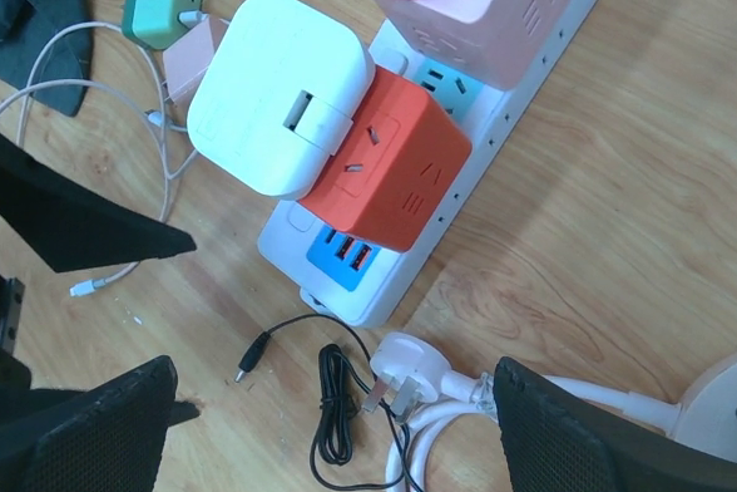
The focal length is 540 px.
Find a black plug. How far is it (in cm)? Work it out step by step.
Position in the image: (258, 347)
Opposite edges: (236, 382), (267, 331)
Span in pixels = √((267 - 236)² + (382 - 331)²) = 60 px
Physical span ≈ 3.7 cm
Depth = focal length · physical span / span in pixels = 540 · 3.7 / 60 = 33.3 cm
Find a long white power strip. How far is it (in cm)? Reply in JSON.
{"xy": [361, 300], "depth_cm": 26.0}
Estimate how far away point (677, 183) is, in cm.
22.9
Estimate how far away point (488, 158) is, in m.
0.259
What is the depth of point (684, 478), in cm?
6.7
